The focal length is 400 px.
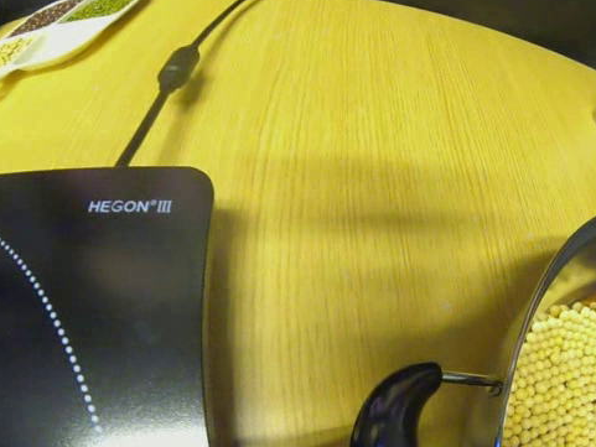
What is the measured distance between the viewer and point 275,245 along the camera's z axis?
0.637 feet

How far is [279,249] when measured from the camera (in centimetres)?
19.3

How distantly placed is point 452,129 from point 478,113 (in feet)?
0.13

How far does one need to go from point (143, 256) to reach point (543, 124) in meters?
0.31

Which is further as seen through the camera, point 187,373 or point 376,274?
point 376,274

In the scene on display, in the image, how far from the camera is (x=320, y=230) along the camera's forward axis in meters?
0.20

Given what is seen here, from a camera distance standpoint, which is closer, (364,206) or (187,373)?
(187,373)

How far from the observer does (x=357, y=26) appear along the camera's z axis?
302mm

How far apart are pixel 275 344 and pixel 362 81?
0.20 meters

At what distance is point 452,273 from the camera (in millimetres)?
198

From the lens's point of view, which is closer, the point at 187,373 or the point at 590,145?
the point at 187,373

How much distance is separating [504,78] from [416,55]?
0.09 m

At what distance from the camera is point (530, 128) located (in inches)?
10.78

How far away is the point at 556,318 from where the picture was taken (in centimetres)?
16.5

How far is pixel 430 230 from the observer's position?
209 mm

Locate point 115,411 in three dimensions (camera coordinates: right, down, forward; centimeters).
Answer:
(-6.5, 6.2, 10.6)

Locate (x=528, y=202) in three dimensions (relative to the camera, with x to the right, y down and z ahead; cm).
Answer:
(15.1, -2.1, 23.2)

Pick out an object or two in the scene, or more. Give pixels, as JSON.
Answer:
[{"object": "induction cooktop", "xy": [32, 365]}]
